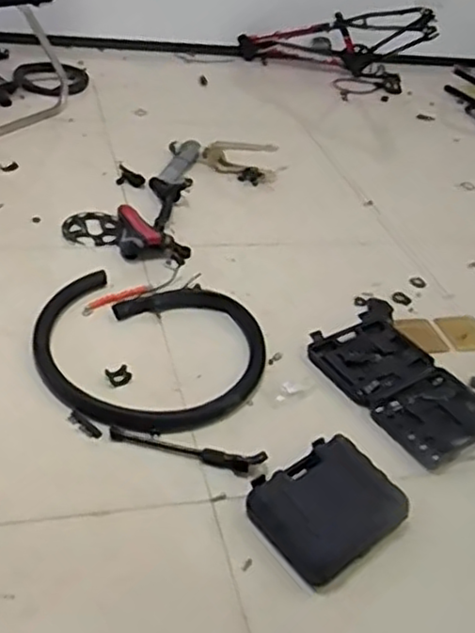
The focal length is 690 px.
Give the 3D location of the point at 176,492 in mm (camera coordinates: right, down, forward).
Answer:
(-109, 307, 1242)

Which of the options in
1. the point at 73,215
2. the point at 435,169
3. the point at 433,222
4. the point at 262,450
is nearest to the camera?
the point at 262,450

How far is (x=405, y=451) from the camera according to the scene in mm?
1399

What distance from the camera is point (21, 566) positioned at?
1106 millimetres

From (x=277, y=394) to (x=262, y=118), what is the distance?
5.059 feet

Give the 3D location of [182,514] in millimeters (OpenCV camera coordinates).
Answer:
(-96, 338, 1216)

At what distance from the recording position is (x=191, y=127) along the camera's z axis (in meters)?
2.443

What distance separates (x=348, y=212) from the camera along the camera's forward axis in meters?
2.118

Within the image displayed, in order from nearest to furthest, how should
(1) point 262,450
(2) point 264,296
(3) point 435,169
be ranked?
1. (1) point 262,450
2. (2) point 264,296
3. (3) point 435,169

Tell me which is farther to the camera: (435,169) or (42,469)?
(435,169)

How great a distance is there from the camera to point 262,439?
135.5cm

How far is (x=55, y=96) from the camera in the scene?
2462 mm

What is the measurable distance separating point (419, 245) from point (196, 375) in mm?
894

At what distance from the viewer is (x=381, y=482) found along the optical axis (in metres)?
1.234

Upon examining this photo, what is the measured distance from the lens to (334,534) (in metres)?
1.177

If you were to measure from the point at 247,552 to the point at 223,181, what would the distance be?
1.243m

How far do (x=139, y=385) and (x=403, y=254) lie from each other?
35.93 inches

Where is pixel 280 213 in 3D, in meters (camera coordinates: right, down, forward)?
(0.127, -0.304, 2.024)

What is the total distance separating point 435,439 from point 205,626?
578 millimetres

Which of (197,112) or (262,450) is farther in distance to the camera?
(197,112)

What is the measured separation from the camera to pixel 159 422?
1.351 m

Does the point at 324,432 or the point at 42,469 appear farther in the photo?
the point at 324,432

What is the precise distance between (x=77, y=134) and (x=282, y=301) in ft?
3.462
